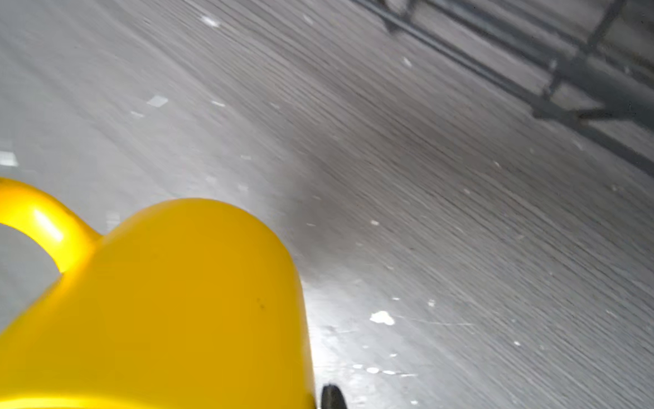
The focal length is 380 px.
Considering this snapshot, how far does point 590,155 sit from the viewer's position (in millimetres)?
191

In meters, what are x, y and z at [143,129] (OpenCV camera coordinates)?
(-0.120, -0.046, 0.236)

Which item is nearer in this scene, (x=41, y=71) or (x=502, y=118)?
(x=502, y=118)

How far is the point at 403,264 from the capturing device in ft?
0.69

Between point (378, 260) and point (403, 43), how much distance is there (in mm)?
113

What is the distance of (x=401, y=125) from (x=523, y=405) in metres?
0.15

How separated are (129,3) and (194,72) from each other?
65 millimetres

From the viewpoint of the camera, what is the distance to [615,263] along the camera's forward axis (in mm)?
192

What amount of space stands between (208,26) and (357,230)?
14.8cm

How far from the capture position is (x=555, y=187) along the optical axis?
0.639ft

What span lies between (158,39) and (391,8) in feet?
0.48

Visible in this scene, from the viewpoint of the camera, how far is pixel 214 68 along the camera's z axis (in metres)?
0.22

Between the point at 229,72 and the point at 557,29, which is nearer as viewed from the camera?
the point at 557,29

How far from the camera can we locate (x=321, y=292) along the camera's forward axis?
220mm

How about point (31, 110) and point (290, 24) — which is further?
point (31, 110)

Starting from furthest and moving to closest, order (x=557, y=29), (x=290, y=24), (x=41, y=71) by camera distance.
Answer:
(x=41, y=71)
(x=290, y=24)
(x=557, y=29)

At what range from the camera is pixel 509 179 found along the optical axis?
0.20 meters

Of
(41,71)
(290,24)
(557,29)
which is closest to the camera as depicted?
(557,29)

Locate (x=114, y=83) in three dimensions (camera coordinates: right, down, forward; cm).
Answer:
(-14.2, -7.5, 23.8)

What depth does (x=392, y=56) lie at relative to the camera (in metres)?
0.20

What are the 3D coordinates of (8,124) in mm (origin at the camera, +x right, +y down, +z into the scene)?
(-231, -55, 256)

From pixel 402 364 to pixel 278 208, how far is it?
10.8 cm

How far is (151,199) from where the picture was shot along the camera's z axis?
9.34 inches
